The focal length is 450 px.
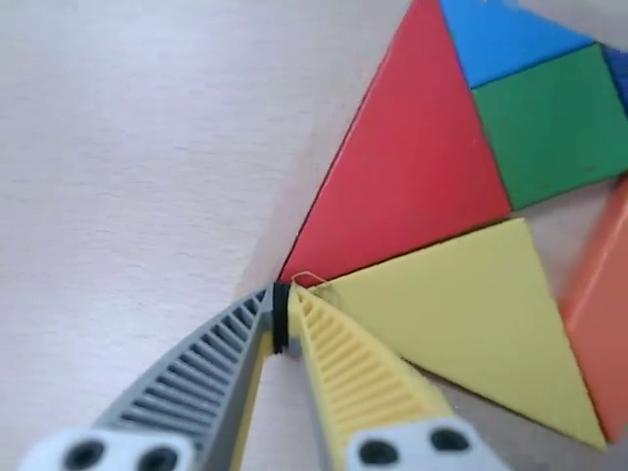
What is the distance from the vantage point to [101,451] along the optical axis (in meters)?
0.072

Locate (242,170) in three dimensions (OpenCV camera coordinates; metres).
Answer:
(-0.018, -0.018, 0.131)

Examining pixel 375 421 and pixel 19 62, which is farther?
pixel 19 62

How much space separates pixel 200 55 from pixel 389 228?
0.075 meters

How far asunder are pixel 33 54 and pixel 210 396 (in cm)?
11.6

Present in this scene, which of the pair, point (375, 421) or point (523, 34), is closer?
point (375, 421)

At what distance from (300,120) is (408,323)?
66mm

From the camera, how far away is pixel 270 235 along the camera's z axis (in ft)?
0.433

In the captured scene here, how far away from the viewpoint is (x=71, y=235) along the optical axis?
0.440 ft

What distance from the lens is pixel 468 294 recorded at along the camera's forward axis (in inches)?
4.95

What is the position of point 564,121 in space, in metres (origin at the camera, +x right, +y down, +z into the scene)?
(0.074, -0.031, 0.127)

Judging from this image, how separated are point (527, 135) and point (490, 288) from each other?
4.5 centimetres

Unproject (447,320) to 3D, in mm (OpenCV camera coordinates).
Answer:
(41, 25, 126)

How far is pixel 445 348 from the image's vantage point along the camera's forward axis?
4.97 inches

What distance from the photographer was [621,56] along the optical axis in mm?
126

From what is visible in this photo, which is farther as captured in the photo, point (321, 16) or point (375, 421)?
point (321, 16)

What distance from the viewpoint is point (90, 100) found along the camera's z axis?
133mm

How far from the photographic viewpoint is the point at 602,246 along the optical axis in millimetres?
127

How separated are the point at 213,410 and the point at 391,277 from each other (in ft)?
0.216

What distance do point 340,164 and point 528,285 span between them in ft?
0.207

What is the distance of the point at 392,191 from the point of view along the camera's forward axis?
131mm
